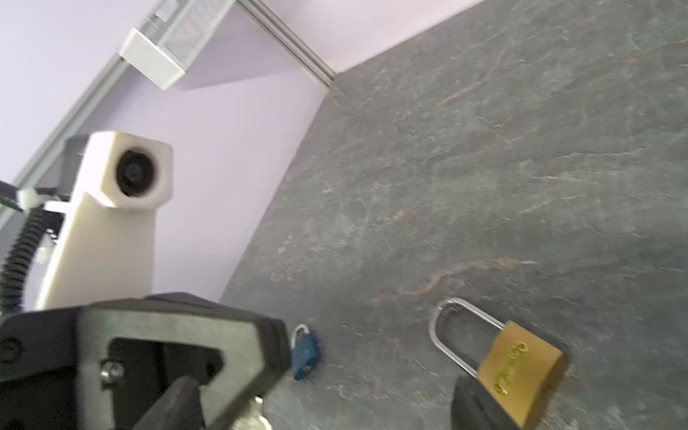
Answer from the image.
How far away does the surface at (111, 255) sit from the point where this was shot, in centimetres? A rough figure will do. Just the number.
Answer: 18
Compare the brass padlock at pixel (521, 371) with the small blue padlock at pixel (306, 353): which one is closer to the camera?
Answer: brass padlock
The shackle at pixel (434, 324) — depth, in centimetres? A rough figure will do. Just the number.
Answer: 39
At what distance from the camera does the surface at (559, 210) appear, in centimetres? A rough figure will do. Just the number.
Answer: 35
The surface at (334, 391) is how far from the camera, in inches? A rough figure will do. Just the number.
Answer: 18
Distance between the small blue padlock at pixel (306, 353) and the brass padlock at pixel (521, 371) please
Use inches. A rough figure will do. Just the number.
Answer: 10
